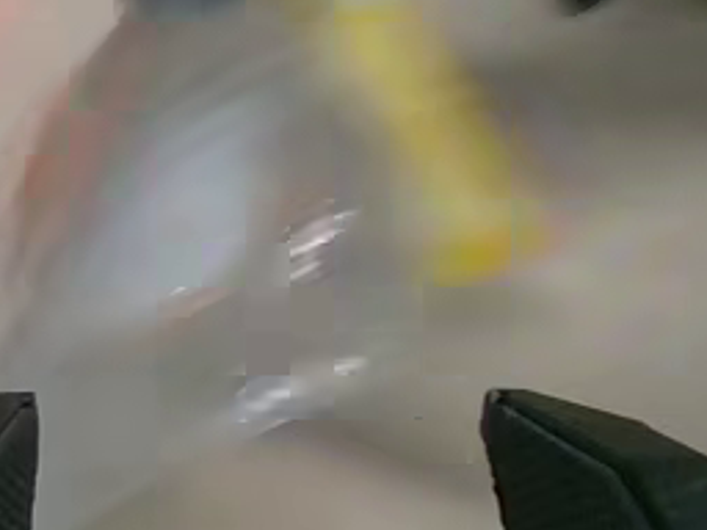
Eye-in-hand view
In terms of distance to the camera, which is greater: the surface at x=12, y=495 or the surface at x=597, y=291?
the surface at x=597, y=291
Which would the camera see as farther away: the surface at x=241, y=15 or the surface at x=15, y=443?
The surface at x=241, y=15.
What's the distance between the surface at x=603, y=512 and the surface at x=241, y=15?
roughly 16.3 centimetres
Tell me how far into the scene the surface at x=578, y=523 sits, measured from the camera.
About 8.6 centimetres from the camera.
Give the depth of the surface at x=603, y=512 relative to the camera.
Roughly 8.1 centimetres from the viewpoint.
I need the actual distance from the surface at x=12, y=495 to the surface at x=597, y=291, not the on-screen one.
About 17.2 centimetres, straight-line.
